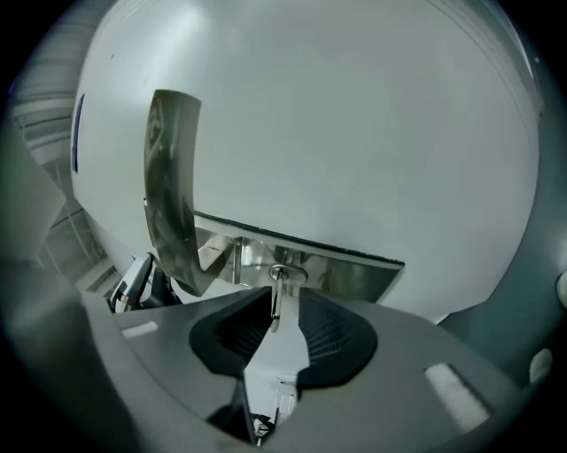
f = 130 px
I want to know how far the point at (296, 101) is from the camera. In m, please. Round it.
0.09 meters

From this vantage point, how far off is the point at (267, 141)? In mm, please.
105 millimeters

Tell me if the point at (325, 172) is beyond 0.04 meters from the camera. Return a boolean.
true

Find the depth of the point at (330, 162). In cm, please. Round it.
10 centimeters

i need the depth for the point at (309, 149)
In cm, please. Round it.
10 centimeters

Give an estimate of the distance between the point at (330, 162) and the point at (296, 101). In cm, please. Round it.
6 centimeters

